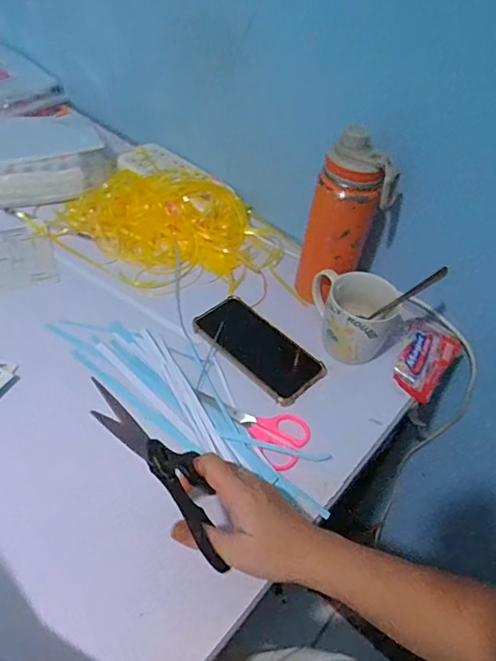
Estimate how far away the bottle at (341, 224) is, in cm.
61.0
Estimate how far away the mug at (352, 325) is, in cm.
61.1
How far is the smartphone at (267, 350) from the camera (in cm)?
61.6
